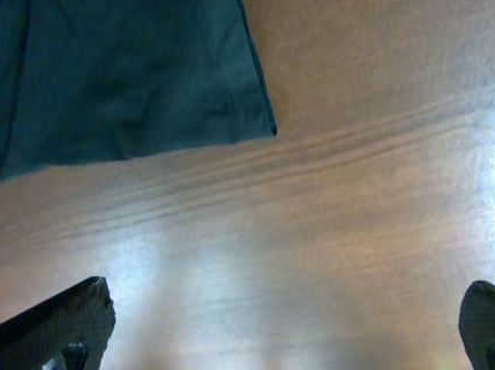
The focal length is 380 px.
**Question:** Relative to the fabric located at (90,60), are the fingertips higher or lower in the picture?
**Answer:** lower

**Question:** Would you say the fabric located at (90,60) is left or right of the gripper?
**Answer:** left

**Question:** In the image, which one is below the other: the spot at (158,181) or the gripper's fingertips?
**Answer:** the gripper's fingertips

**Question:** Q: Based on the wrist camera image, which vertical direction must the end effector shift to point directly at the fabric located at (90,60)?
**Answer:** up

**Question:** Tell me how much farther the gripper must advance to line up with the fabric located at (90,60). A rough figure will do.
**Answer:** roughly 203 millimetres

